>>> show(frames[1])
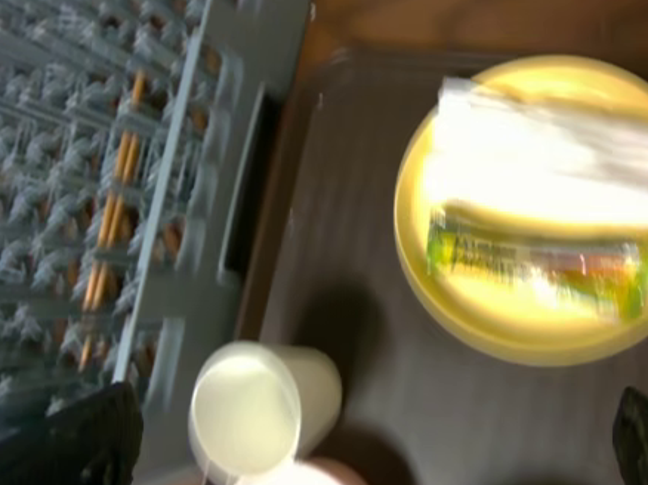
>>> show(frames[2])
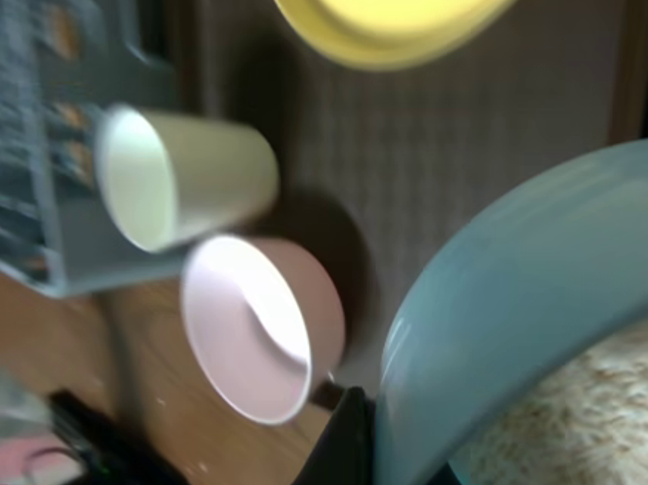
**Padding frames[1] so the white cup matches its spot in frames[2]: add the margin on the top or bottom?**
bottom

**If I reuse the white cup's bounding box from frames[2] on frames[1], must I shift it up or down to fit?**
down

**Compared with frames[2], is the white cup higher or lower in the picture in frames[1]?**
lower

